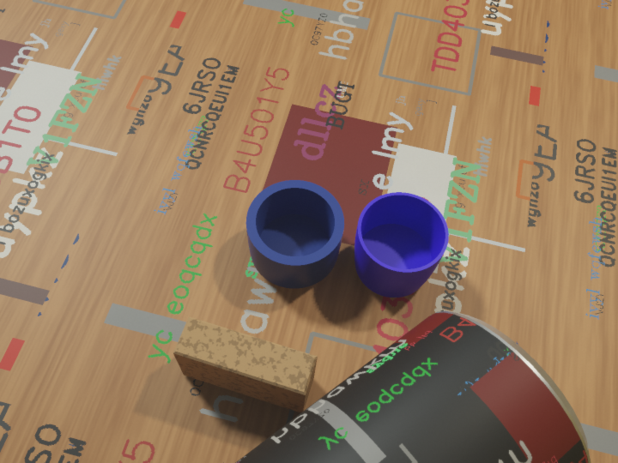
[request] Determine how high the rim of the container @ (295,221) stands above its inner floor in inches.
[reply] 0.9 inches.
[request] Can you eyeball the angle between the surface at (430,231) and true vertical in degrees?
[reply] 3 degrees.
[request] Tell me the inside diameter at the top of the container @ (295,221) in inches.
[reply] 1.3 inches.
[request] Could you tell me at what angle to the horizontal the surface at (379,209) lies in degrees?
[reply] 89 degrees.
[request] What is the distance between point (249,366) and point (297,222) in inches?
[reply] 3.3 inches.
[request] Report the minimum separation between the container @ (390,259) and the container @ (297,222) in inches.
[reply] 0.2 inches.
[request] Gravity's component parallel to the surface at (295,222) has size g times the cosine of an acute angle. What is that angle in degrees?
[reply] 90 degrees.
